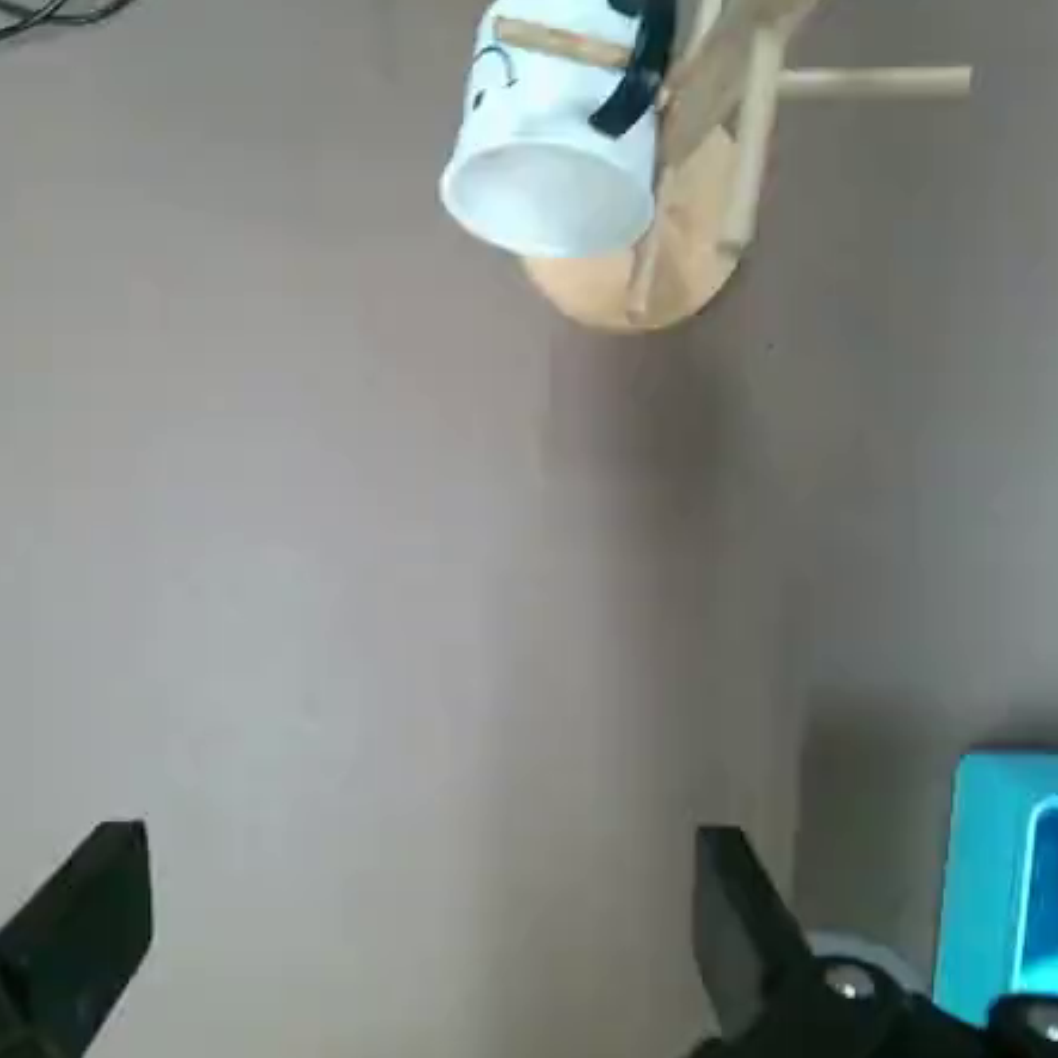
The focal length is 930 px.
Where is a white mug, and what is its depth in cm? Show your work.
Position in the image: (550, 173)
Opposite edges: (464, 102), (656, 123)
Span in pixels = √((656 - 464)² + (123 - 102)²) = 193 px
Actual span ≈ 7.9 cm
Depth = focal length · actual span / span in pixels = 930 · 7.9 / 193 = 38.1 cm
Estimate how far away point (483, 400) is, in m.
0.602
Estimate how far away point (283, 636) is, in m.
0.620
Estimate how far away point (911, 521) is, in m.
0.613
